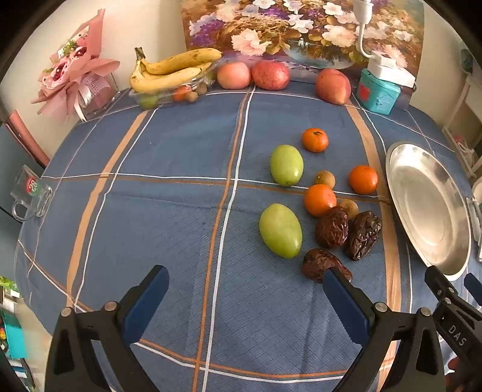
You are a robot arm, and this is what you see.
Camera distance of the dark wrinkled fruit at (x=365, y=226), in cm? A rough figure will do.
16 centimetres.
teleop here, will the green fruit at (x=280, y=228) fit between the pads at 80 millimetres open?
Yes.
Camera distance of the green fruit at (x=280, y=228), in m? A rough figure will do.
0.16 metres.
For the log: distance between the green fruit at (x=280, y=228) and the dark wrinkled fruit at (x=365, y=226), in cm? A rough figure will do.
9 centimetres.
